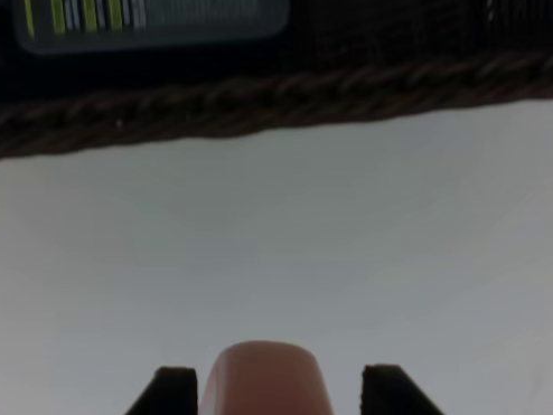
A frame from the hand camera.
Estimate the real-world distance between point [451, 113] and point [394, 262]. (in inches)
Going straight from point [451, 113] to point [394, 262] covers 2.9 in.
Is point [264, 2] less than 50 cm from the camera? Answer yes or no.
yes
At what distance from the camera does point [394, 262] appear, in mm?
Point [394, 262] appears at a camera distance of 317 mm.
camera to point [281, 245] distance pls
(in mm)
The distance from the camera to point [281, 245] is 310 mm.
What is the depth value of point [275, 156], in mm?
Point [275, 156] sits 308 mm from the camera.
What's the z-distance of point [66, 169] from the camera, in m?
The distance between the lens and point [66, 169] is 0.298 m.
